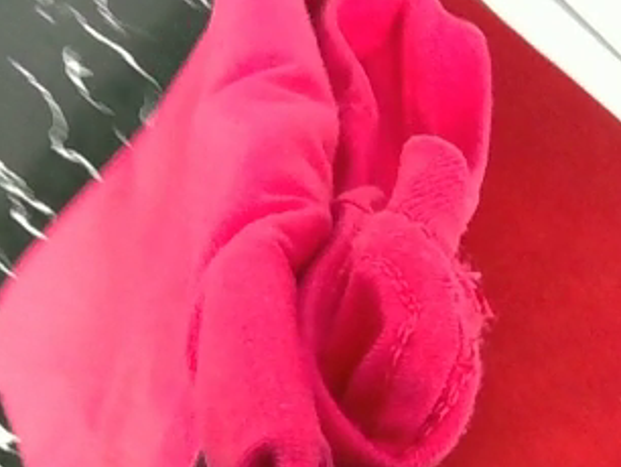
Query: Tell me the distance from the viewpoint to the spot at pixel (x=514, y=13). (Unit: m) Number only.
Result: 0.308
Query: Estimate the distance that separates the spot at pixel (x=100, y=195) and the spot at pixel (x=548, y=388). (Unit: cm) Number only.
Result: 18.2
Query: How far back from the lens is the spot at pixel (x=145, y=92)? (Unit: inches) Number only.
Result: 12.8
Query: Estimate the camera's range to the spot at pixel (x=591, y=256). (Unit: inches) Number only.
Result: 11.1
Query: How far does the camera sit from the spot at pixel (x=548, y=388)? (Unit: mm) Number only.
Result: 281
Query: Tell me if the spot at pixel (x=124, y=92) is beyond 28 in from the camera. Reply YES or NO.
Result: NO.
